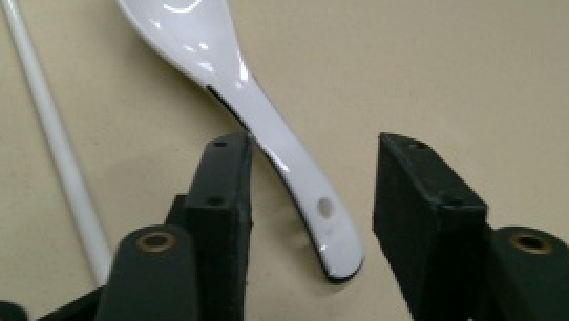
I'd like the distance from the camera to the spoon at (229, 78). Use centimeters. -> 15.5 centimeters.
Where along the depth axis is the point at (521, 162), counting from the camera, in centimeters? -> 17.9 centimeters.
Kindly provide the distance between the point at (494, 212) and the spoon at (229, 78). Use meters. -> 0.104 meters.
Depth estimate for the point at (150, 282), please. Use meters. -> 0.061 meters.
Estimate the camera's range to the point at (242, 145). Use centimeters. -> 9.6 centimeters.
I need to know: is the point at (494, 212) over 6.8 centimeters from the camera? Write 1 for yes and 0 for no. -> 1
